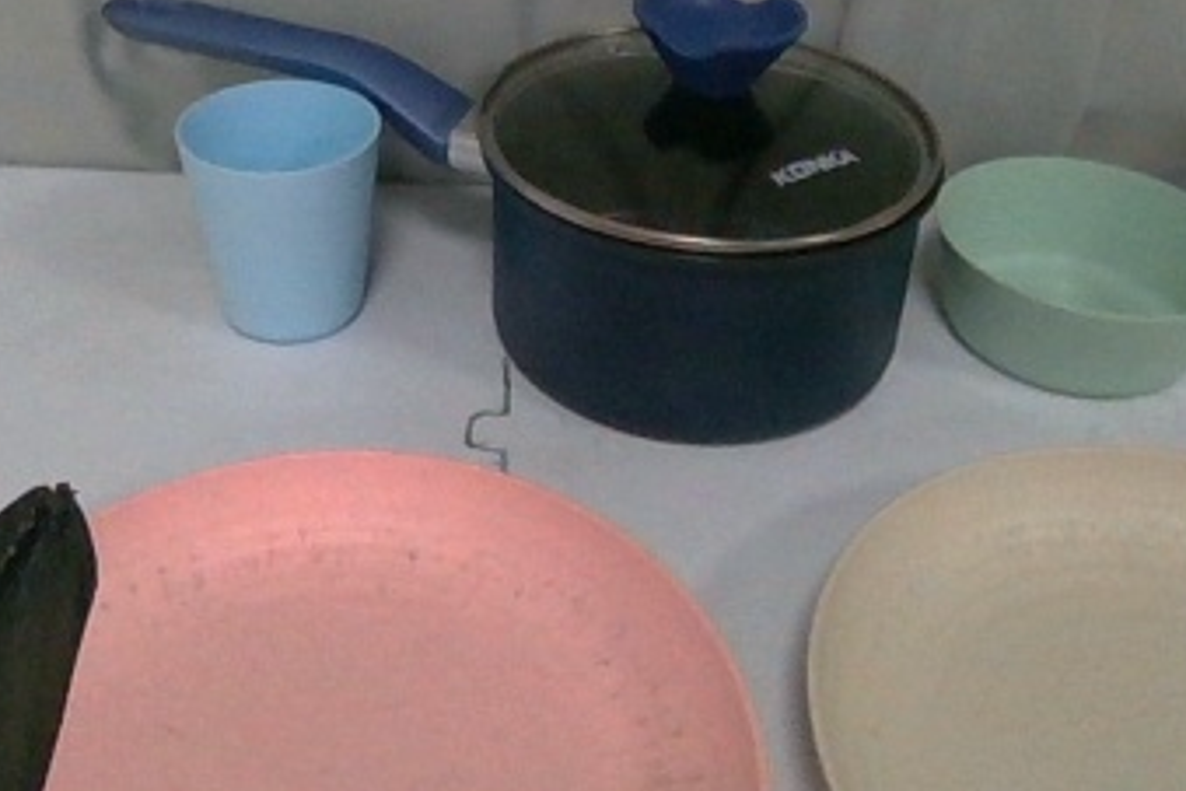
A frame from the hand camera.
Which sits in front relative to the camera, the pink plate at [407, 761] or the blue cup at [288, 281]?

It's the pink plate.

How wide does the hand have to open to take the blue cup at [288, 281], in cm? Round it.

6 centimetres, roughly.

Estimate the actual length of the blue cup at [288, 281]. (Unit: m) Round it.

That's around 0.10 metres.

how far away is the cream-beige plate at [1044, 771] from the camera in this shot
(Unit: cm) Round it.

38 centimetres from the camera.

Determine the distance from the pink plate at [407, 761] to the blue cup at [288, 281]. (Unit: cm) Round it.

It comes to 20 centimetres.

